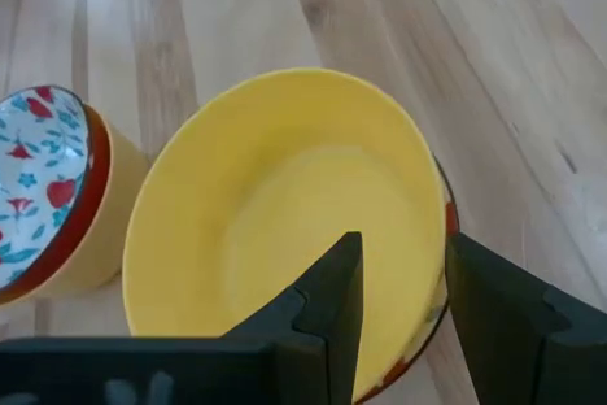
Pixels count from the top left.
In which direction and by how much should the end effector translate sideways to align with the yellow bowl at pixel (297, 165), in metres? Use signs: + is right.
-0.038

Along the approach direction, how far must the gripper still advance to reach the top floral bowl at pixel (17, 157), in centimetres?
15.3

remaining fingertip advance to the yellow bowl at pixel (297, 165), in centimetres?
7.2

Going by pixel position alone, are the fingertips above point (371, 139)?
no

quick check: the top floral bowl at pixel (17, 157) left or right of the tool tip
left

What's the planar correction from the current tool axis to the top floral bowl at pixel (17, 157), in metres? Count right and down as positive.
-0.227, 0.026

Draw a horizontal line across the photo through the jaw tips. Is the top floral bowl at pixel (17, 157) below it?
no

